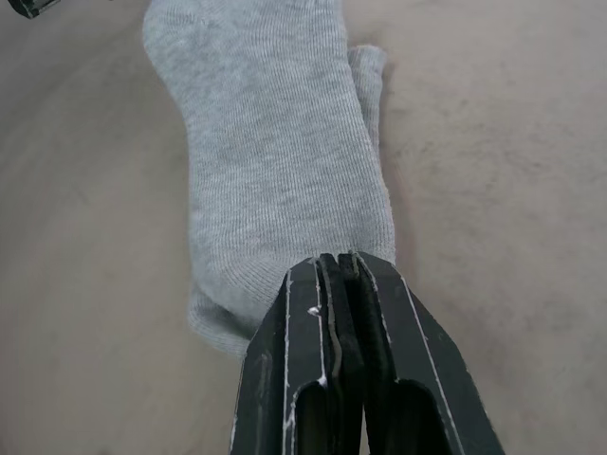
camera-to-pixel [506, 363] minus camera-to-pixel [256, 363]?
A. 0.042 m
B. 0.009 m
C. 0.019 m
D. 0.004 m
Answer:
A
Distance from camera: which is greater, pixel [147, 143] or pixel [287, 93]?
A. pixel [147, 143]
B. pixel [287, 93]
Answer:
A
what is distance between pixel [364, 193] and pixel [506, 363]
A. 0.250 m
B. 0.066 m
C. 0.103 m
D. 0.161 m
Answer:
B
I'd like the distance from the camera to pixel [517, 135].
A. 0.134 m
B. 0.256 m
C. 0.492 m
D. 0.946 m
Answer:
A
